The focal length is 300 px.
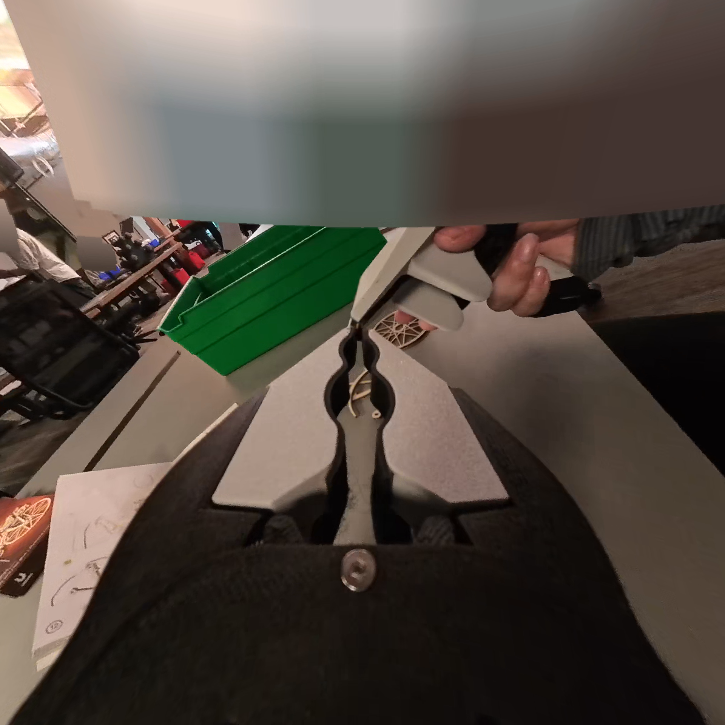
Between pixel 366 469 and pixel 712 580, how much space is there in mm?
164

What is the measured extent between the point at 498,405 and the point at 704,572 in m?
0.110

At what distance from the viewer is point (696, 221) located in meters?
0.174

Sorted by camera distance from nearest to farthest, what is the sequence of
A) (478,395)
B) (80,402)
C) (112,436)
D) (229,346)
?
(478,395) → (229,346) → (112,436) → (80,402)

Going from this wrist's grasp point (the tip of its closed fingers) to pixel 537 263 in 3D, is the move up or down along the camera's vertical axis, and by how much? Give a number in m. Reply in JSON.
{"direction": "up", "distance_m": 0.049}

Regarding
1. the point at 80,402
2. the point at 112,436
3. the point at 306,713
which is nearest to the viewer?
the point at 306,713

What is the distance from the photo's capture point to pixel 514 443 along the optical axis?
78mm

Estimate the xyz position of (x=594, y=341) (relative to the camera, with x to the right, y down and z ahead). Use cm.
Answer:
(15.9, -1.4, 20.9)

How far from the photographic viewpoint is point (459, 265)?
0.528 ft

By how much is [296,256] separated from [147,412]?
0.332 m

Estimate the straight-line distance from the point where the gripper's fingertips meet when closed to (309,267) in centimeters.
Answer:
24.4

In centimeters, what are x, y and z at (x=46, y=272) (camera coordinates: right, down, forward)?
(-317.6, -90.1, 305.4)

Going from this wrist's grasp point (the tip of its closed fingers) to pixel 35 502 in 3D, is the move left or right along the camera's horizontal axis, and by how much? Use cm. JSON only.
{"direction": "left", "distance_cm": 39.3}

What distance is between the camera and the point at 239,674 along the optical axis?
40 mm

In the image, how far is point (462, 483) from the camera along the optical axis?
0.223 feet

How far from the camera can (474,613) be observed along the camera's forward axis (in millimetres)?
45

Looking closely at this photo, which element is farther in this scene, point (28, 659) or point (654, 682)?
point (28, 659)

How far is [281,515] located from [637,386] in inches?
8.25

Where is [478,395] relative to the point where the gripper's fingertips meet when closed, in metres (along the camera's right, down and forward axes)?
(0.083, 0.039, 0.067)

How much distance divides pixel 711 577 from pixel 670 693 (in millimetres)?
122

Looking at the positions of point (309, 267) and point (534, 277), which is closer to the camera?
point (534, 277)

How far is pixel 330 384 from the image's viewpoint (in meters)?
0.097

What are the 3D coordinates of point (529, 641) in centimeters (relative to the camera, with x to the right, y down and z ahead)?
(2.3, 3.9, 4.3)

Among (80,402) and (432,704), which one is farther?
(80,402)

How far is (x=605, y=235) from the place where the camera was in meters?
0.181

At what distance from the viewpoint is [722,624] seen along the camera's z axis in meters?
0.107

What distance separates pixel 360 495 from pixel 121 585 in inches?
6.52
